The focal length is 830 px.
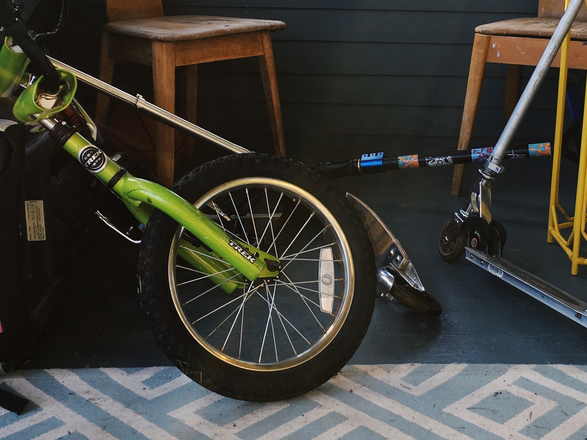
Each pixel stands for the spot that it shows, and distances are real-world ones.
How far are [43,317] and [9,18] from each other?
611mm

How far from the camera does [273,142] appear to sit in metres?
2.85

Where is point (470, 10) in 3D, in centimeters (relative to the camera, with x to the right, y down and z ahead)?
(63, -74, 288)

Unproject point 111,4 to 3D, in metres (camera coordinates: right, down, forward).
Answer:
(-0.57, -0.68, 2.62)

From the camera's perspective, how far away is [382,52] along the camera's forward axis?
297 cm

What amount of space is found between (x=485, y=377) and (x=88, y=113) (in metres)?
1.51

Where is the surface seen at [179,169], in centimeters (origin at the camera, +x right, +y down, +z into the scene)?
(-39, -17, 289)

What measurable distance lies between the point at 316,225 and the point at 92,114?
0.80 meters

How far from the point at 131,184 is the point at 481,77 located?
49.5 inches

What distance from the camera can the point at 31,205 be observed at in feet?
5.53

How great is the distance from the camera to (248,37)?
2475 mm

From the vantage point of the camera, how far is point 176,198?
1.59 metres

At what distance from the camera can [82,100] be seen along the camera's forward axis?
9.17ft

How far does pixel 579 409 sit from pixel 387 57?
1.71 metres

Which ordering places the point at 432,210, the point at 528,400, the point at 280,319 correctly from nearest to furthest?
1. the point at 528,400
2. the point at 280,319
3. the point at 432,210

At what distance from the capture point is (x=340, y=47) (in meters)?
2.98

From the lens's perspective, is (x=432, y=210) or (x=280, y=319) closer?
(x=280, y=319)

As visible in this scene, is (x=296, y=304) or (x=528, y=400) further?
(x=296, y=304)

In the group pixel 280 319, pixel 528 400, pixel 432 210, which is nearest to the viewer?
pixel 528 400

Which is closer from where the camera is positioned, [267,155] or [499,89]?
[267,155]

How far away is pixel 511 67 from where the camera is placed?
2.79 metres

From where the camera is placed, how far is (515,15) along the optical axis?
286 cm

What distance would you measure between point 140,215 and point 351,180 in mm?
1276
